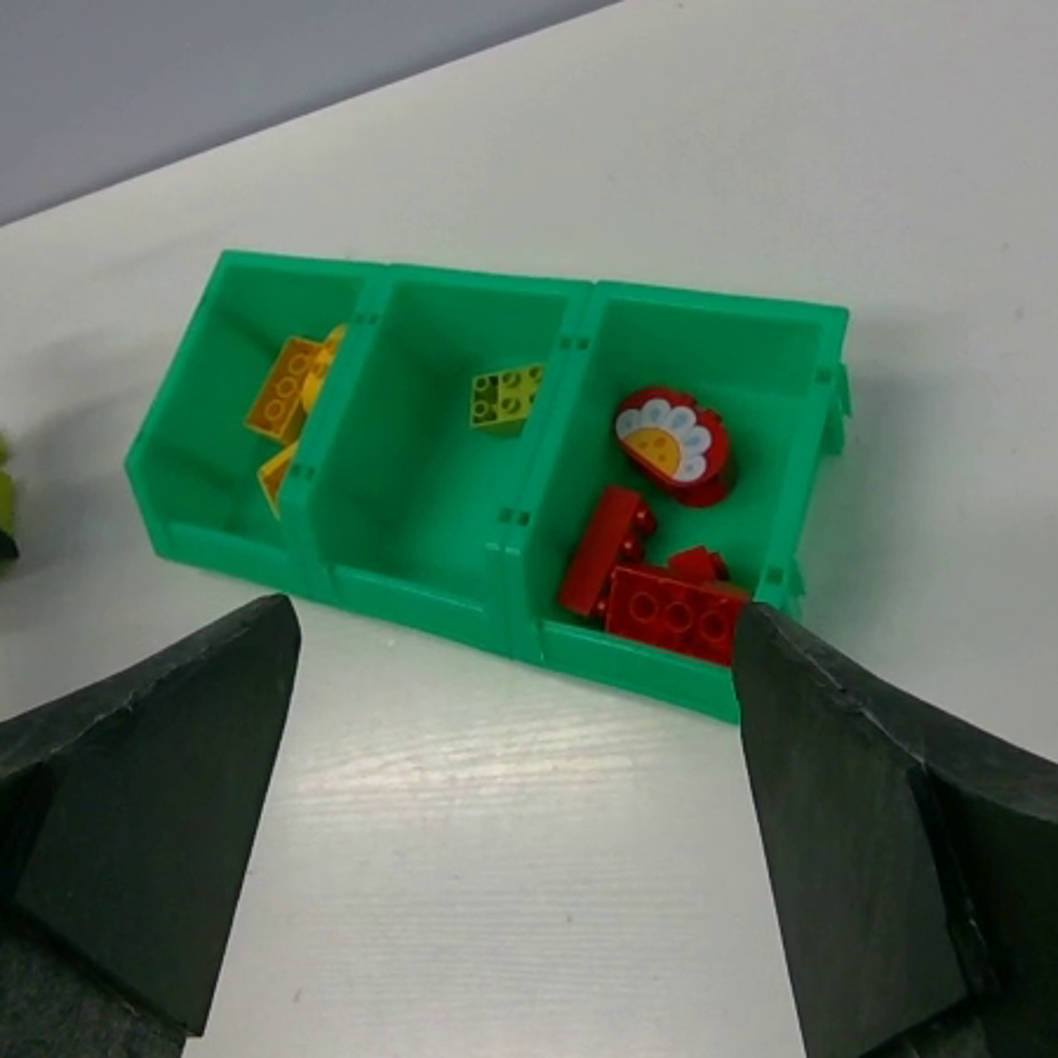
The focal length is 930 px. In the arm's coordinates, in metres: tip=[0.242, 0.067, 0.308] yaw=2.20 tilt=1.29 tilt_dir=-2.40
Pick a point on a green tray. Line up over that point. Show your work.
Green tray: pixel (426, 523)
Where the gripper would land: (786, 797)
Gap right in the picture ≈ -0.181 m
Gap up in the picture ≈ 0.151 m
Picture right, in the arm's axes = (cos(yaw), sin(yaw)) = (cos(2.20), sin(2.20)) = (-0.589, 0.808)
Picture up, in the arm's axes = (-sin(yaw), cos(yaw)) = (-0.808, -0.589)
Move = gap right * picture right + gap up * picture up = -0.181 * (-0.589, 0.808) + 0.151 * (-0.808, -0.589) = (-0.015, -0.235) m
New position = tip + move = (0.242, 0.067) + (-0.015, -0.235) = (0.227, -0.168) m
Distance to move = sqrt((-0.015)^2 + (-0.235)^2) = 0.235 m
Lined up before the move (within 0.02 m)? 0.235 >= 0.02, so no
